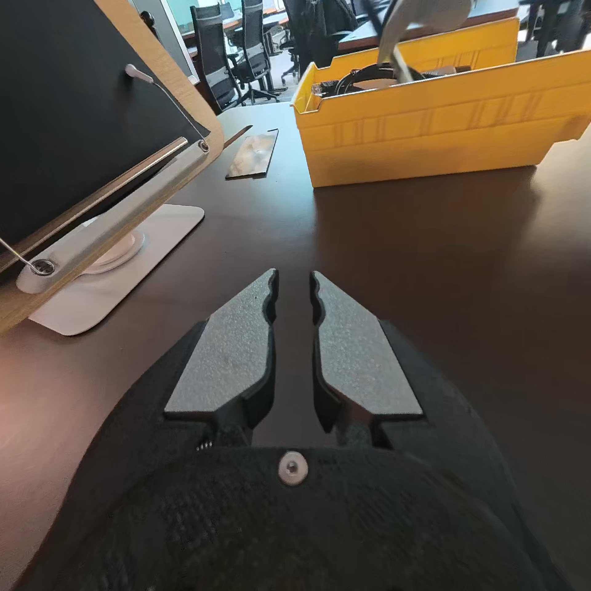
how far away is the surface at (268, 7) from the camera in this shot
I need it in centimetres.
496.4 cm

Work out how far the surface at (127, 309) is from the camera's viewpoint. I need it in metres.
0.263 m

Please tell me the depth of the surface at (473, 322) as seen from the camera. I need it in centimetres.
18.5 cm

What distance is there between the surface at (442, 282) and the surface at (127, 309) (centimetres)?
31.0 cm

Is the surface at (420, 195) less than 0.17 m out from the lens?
no

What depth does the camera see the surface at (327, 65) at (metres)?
1.570 m

